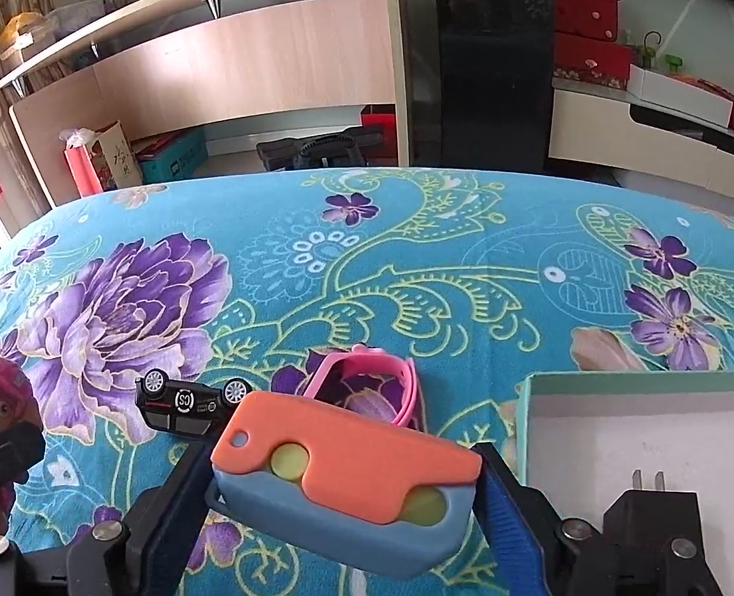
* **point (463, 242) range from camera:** 26.9cm
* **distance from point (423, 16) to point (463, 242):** 124.2cm
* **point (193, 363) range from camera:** 21.2cm
